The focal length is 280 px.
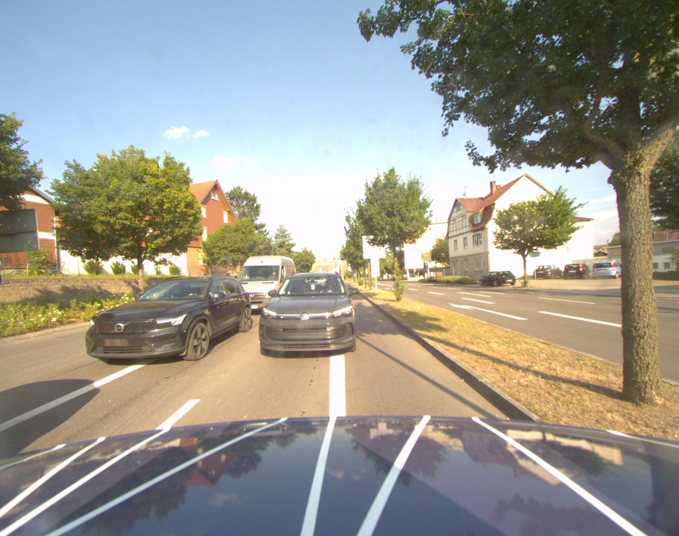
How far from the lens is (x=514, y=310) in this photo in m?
11.3

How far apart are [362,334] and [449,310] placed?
5.62 metres

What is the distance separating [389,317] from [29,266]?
2437 centimetres

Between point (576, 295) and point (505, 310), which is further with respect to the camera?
point (576, 295)

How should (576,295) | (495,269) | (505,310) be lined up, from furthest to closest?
(495,269) > (576,295) > (505,310)

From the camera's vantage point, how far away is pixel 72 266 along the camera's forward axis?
69.9 ft

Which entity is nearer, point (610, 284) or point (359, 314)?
point (359, 314)

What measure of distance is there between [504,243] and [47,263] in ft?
117

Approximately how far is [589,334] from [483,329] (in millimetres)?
2417

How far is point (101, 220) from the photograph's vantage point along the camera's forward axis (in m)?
12.3

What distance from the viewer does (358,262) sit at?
1324 inches

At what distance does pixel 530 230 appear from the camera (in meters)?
21.0

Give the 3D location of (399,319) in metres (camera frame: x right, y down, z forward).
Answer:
(1.95, 1.71, 9.07)

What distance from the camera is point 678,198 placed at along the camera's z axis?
39.8ft

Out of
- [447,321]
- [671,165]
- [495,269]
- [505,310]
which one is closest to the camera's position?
[671,165]

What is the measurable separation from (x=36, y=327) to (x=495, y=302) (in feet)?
60.5

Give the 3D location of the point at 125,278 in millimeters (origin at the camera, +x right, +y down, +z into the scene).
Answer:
(-17459, 857, 22114)

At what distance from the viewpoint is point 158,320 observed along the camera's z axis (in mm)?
4658

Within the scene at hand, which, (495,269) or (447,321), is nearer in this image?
(447,321)

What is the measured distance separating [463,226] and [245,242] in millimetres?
29567

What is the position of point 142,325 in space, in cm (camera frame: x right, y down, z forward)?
(-332, 98, 456)

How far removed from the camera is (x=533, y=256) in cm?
2163

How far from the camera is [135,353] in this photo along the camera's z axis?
4.27m
